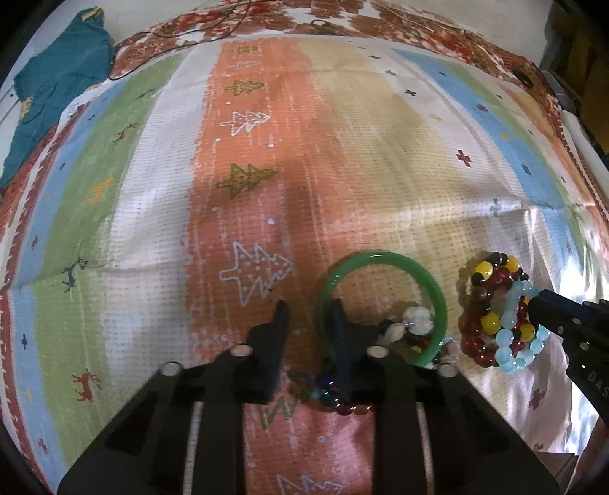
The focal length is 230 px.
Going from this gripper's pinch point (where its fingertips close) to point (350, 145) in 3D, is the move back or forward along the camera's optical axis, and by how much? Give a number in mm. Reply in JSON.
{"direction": "forward", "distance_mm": 36}

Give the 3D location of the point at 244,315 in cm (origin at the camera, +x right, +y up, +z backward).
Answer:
(-3.4, -3.4, -11.8)

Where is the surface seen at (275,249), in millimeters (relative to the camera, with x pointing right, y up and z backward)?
(-19, 1, -133)

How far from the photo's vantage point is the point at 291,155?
15.9cm

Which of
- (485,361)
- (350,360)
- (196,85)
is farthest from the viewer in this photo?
(196,85)

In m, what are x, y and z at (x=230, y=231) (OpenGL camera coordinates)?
(-0.047, 0.012, -0.134)

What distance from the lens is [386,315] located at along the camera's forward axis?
122 mm

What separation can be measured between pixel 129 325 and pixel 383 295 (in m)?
0.151

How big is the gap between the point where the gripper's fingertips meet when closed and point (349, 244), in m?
0.046

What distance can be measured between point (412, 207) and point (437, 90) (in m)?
0.237

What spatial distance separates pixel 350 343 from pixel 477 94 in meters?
0.467

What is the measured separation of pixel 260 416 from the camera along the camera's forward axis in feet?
0.310

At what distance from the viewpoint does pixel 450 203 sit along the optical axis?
147 mm

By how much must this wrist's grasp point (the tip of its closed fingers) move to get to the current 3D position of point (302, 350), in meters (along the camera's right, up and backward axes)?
(-0.003, -0.017, 0.017)

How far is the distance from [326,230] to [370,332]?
0.224ft

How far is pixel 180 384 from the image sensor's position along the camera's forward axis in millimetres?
61

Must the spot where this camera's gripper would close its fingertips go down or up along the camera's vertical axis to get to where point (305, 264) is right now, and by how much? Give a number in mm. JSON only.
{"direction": "up", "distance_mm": 28}

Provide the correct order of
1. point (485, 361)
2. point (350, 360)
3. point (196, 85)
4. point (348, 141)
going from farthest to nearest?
point (196, 85), point (348, 141), point (485, 361), point (350, 360)

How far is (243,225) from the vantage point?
0.447 ft

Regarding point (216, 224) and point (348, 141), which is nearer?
point (216, 224)

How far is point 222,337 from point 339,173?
0.127m

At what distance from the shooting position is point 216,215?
137mm

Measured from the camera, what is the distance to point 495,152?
0.186 metres

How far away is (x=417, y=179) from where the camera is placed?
0.155 metres

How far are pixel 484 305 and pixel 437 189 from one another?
90 millimetres

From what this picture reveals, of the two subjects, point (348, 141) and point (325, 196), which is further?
point (348, 141)
